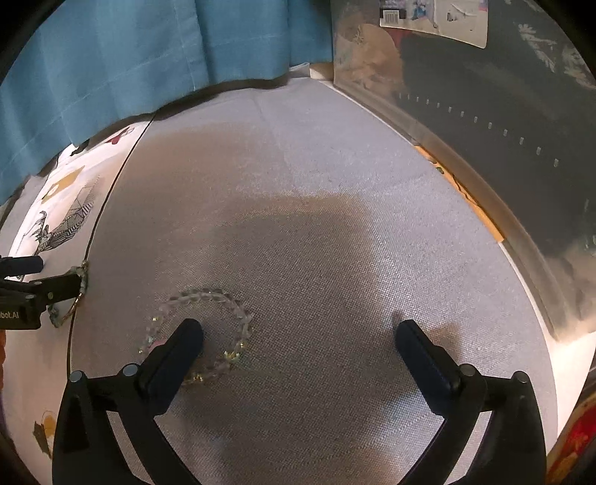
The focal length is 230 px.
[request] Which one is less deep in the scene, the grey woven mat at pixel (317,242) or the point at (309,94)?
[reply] grey woven mat at pixel (317,242)
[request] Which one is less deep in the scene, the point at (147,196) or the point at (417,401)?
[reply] point at (417,401)
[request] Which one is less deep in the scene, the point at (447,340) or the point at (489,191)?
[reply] point at (447,340)
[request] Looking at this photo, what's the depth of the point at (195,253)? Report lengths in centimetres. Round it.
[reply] 14
